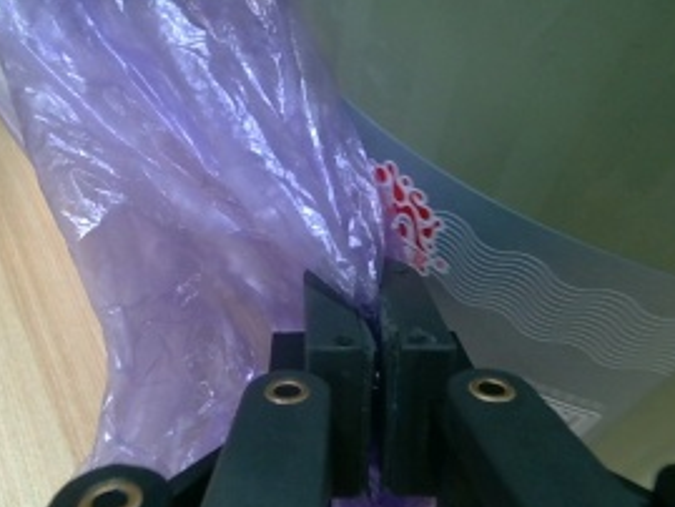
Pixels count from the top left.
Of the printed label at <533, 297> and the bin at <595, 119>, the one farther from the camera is the printed label.
